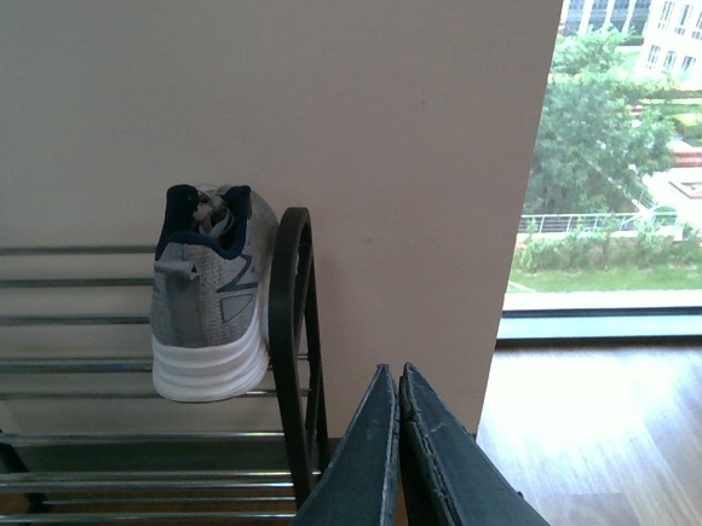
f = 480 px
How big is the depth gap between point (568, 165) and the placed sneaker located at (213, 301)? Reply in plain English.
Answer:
By about 28.8 inches.
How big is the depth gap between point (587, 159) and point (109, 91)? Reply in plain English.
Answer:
By about 22.8 inches.
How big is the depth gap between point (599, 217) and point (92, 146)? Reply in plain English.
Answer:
By about 25.2 inches.
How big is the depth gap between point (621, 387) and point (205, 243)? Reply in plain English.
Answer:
By about 30.4 inches.
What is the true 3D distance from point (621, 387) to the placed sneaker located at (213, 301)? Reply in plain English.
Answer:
Somewhere around 41.6 inches.
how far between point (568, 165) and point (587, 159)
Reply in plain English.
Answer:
I get 1.6 inches.
